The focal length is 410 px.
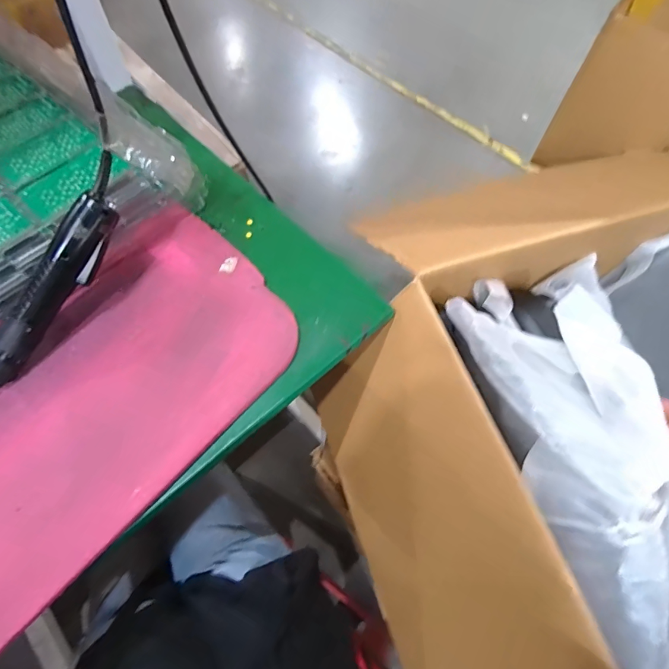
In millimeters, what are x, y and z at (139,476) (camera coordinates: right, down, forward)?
(-174, 127, 356)

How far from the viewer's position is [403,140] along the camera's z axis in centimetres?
187.7

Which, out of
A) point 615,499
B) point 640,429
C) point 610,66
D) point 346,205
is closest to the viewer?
point 615,499

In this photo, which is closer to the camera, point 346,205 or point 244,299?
point 244,299

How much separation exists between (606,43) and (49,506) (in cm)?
98.1

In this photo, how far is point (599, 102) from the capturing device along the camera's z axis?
2.379 ft

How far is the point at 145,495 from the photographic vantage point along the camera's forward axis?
349 mm

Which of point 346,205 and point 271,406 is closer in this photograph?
point 271,406

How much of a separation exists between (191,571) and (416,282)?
18.00 inches

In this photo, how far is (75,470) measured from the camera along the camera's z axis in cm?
36.0

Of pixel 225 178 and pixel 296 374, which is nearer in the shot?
pixel 296 374

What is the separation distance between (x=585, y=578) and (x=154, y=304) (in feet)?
1.562

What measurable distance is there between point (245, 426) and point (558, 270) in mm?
458

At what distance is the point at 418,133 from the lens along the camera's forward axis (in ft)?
6.058

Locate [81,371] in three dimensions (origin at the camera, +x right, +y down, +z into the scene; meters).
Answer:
(-0.254, 0.037, 0.401)

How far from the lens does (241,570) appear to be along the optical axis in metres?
0.491

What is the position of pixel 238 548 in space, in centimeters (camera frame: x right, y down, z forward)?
(-12.5, 27.9, 52.2)

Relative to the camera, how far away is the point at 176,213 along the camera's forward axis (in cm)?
49.3

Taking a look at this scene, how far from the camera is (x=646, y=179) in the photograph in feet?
2.031

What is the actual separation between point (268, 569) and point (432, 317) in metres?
0.356

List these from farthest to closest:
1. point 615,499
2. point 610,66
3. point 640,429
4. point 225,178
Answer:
point 610,66
point 225,178
point 640,429
point 615,499

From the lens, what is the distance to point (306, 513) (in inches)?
43.20

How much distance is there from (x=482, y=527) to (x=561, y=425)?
12.2 centimetres
